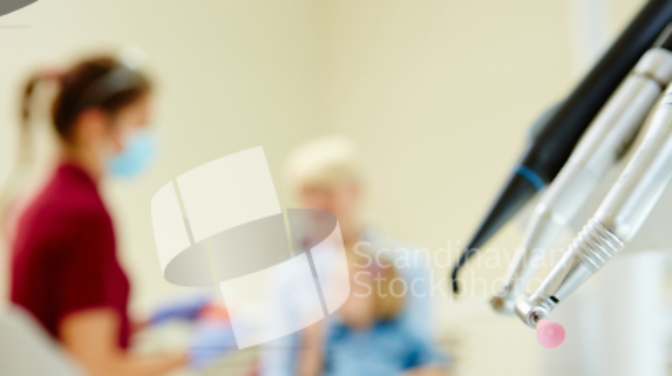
Prompt: From the camera, how far is the blue face mask?
A: 0.69 m
B: 1.57 m
C: 1.04 m
D: 2.37 m
Response: B

